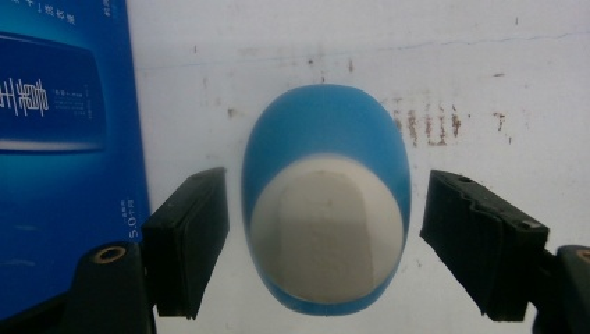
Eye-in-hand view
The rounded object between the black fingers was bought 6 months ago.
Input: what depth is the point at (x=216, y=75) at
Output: approximately 9.7in
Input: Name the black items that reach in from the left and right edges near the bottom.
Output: Gripper fingers
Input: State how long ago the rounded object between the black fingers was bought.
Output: 6 months ago
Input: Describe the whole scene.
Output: A rounded blue and off-white object sits between two black gripper fingers on a pale, scuffed surface. A blue package with white Chinese characters is partly visible along the left edge. Small brown marks and a thin line run across the surface.
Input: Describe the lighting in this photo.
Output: Dim and fairly even
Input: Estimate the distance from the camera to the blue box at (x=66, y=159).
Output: approximately 7.1in
